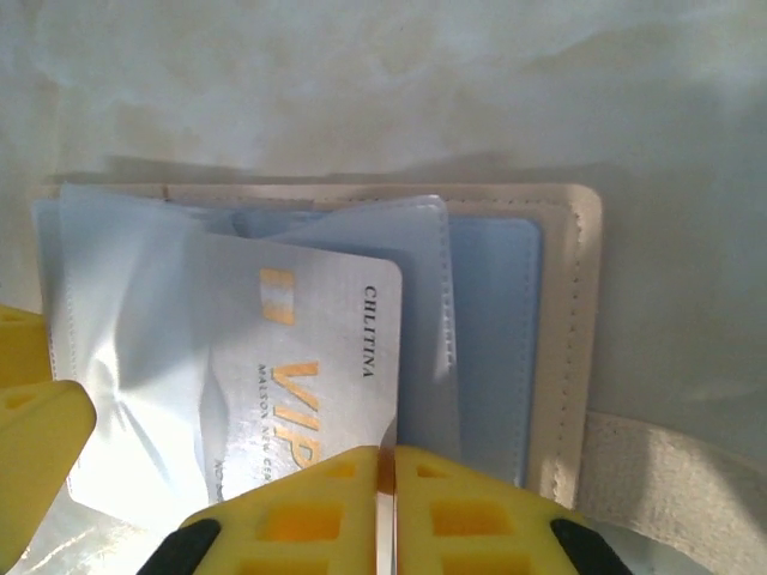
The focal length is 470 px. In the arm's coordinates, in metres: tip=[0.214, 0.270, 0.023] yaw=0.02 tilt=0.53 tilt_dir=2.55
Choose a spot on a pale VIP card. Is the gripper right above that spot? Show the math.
Pale VIP card: at (313, 359)
Going straight down, the gripper lands at: (413, 441)
Gap right in the picture ~ -0.017 m
Gap up in the picture ~ 0.020 m
Picture right, in the arm's axes = (cos(yaw), sin(yaw)) = (cos(0.02), sin(0.02)) = (1.000, 0.020)
Picture up, in the arm's axes = (-sin(yaw), cos(yaw)) = (-0.020, 1.000)
Move = gap right * picture right + gap up * picture up = -0.017 * (1.000, 0.020) + 0.020 * (-0.020, 1.000) = (-0.017, 0.020) m
New position = tip + move = (0.214, 0.270) + (-0.017, 0.020) = (0.197, 0.290) m
Distance to move = sqrt((-0.017)**2 + 0.020**2) = 0.026 m
Lined up (within 0.02 m)? 0.026 >= 0.02, so no
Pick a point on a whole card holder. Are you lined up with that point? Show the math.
Whole card holder: at (565, 312)
Going straight down, the gripper lands at: (413, 441)
Gap right in the picture ~ 0.031 m
Gap up in the picture ~ 0.031 m
Picture right, in the arm's axes = (cos(yaw), sin(yaw)) = (cos(0.02), sin(0.02)) = (1.000, 0.020)
Picture up, in the arm's axes = (-sin(yaw), cos(yaw)) = (-0.020, 1.000)
Move = gap right * picture right + gap up * picture up = 0.031 * (1.000, 0.020) + 0.031 * (-0.020, 1.000) = (0.030, 0.032) m
New position = tip + move = (0.214, 0.270) + (0.030, 0.032) = (0.244, 0.302) m
Distance to move = sqrt(0.030**2 + 0.032**2) = 0.044 m
Lined up (within 0.02 m)? 0.044 >= 0.02, so no
